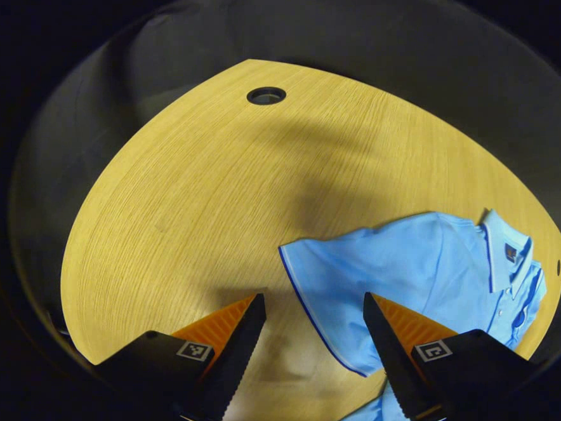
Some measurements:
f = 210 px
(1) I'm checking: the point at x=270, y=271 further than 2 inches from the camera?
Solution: Yes
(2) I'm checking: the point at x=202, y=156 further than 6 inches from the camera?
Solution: Yes
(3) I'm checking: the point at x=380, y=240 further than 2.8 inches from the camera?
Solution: Yes
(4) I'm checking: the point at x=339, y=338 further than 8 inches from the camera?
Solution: No
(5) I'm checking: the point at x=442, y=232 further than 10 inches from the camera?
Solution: No
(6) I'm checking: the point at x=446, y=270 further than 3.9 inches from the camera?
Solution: Yes
